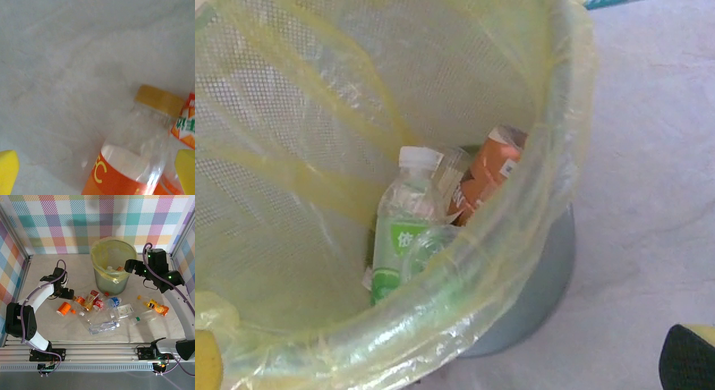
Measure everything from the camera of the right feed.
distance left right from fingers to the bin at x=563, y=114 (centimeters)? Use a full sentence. Relative to the jaws, the side-to-side position of the bin at x=563, y=114 is 4.5 cm right.
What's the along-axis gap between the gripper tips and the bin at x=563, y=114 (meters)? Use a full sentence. Measured along the approach axis, the fingertips are short of the bin at x=563, y=114 by 0.086 m.
